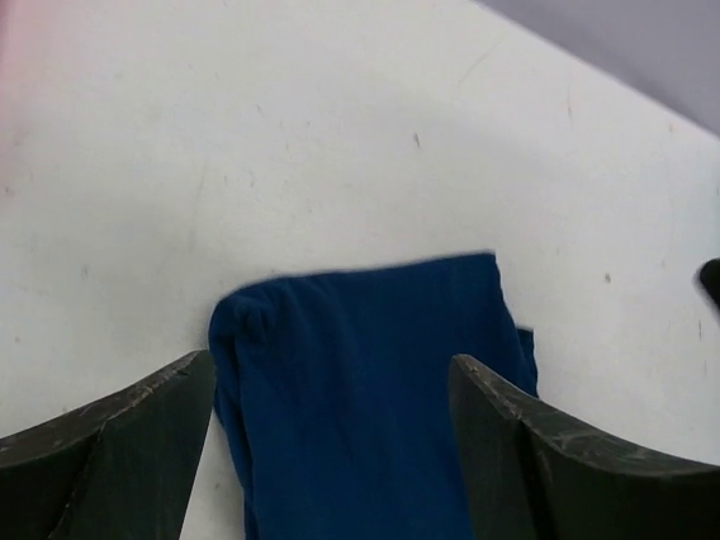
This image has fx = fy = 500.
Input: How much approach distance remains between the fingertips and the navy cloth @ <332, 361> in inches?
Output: 3.5 in.
